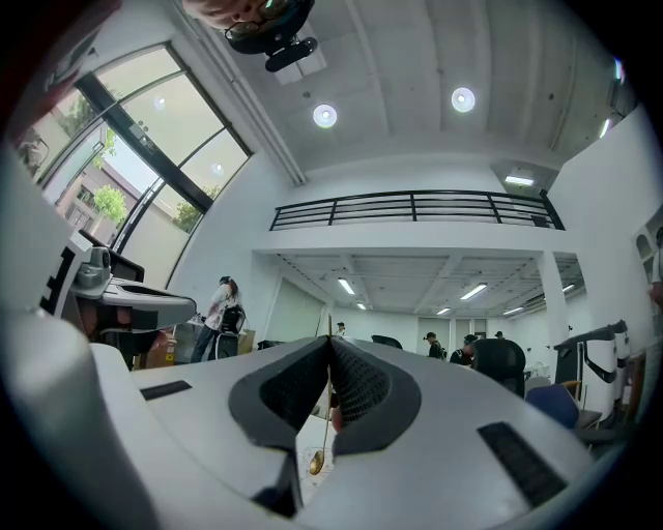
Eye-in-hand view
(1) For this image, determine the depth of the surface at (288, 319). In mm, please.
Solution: Depth: 4304 mm.
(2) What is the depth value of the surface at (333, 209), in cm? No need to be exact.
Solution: The camera is 296 cm from the surface at (333, 209).
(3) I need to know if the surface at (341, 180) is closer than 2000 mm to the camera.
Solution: No
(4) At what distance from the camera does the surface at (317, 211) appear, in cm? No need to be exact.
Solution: That's 316 cm.
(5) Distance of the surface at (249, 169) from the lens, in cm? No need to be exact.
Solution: 281 cm or so.
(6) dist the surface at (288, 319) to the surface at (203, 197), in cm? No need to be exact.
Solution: About 368 cm.
